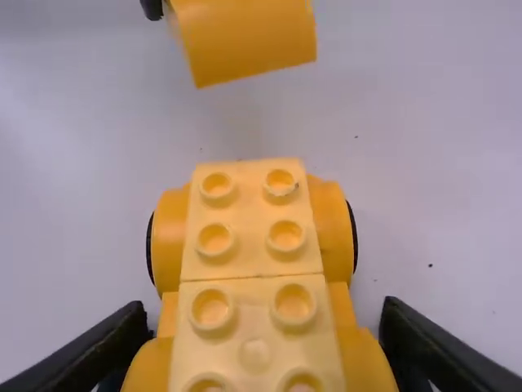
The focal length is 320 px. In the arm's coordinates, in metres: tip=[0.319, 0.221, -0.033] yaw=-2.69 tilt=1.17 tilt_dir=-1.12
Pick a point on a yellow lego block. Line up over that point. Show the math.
Yellow lego block: pixel (253, 335)
Spot straight below the gripper: (264, 317)
Error right in the image ~ -0.002 m
Error up in the image ~ -0.015 m
Image right, in the arm's axes = (cos(yaw), sin(yaw)) = (cos(-2.69), sin(-2.69)) = (-0.900, -0.436)
Image up, in the arm's axes = (-sin(yaw), cos(yaw)) = (0.436, -0.900)
Move = error right * image right + error up * image up = -0.002 * (-0.900, -0.436) + (-0.015) * (0.436, -0.900) = (-0.005, 0.014) m
Goal = tip + move = (0.319, 0.221) + (-0.005, 0.014) = (0.314, 0.235) m
Distance to move = sqrt((-0.005)**2 + 0.014**2) = 0.015 m
Lined up before the move (within 0.02 m)? 0.015 < 0.02, so yes
